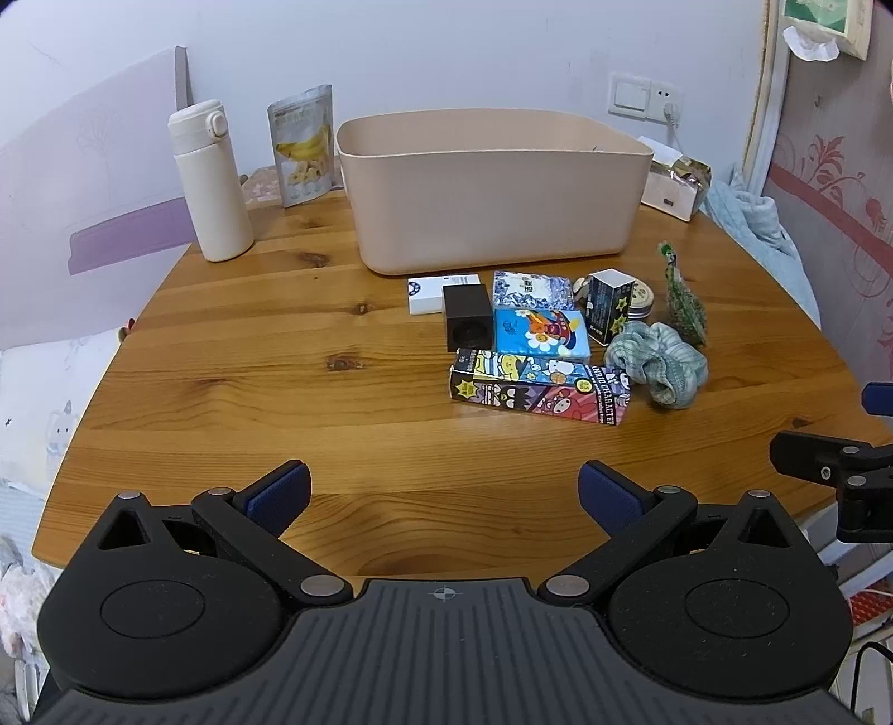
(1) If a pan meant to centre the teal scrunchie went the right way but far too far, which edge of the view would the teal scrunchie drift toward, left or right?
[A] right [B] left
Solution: B
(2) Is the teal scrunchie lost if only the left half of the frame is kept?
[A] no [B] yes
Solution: B
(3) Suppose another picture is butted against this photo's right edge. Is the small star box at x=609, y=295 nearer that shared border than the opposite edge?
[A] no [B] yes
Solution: B
